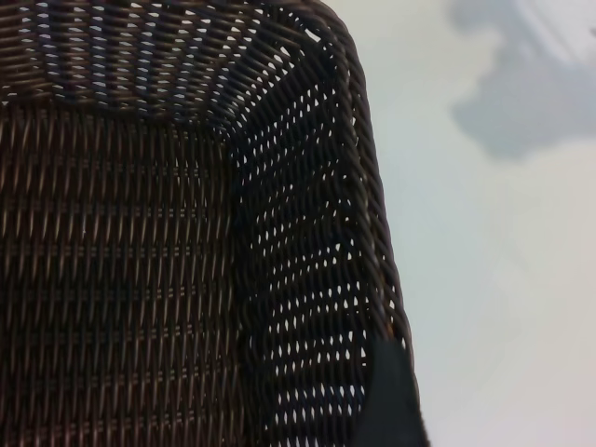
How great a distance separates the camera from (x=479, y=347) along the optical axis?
344 mm

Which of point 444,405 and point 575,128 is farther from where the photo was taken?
point 575,128

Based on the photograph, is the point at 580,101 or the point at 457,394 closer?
the point at 457,394

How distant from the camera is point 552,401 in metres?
0.359

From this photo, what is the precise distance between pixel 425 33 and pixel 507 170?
0.130 metres

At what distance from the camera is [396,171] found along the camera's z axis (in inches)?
13.68

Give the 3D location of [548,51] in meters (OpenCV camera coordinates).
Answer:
(0.230, -0.150, 0.456)

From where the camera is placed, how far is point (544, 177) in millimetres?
415

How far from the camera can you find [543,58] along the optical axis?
17.77 inches

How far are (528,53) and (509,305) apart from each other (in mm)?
235

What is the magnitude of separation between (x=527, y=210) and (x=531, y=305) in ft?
0.253

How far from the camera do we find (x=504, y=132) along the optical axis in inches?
15.96

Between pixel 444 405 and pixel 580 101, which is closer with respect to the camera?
pixel 444 405

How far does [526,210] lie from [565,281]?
66 mm

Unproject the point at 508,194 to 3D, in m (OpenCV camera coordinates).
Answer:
(0.166, -0.014, 0.391)

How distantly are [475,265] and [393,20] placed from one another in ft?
0.654

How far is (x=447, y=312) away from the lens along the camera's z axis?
340 mm

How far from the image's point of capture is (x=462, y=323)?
1.123 ft

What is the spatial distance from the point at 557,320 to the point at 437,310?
118 mm

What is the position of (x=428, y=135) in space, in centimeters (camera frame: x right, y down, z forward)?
(9.6, -5.8, 37.0)

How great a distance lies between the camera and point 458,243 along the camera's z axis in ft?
1.173
